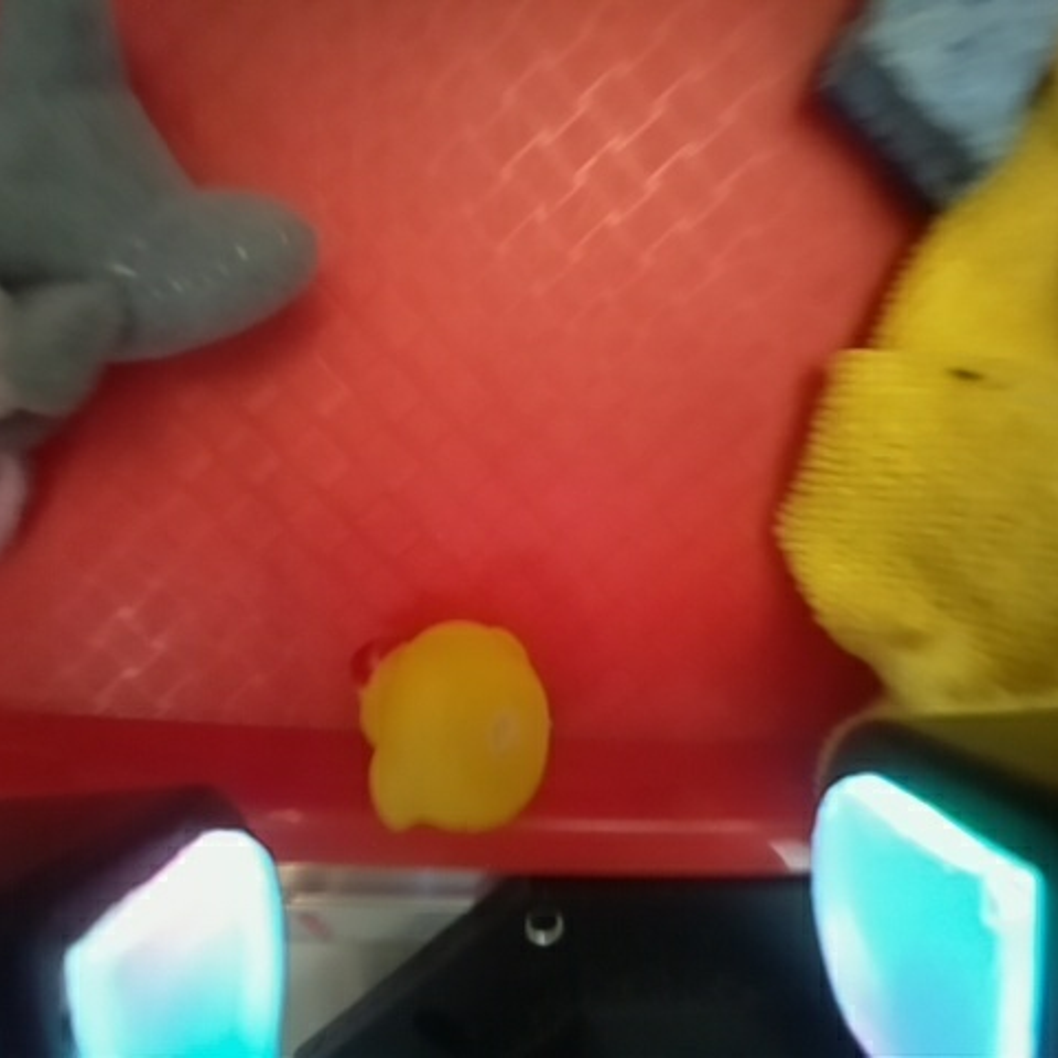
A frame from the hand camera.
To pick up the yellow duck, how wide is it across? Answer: 29 millimetres
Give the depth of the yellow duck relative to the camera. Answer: 108 millimetres
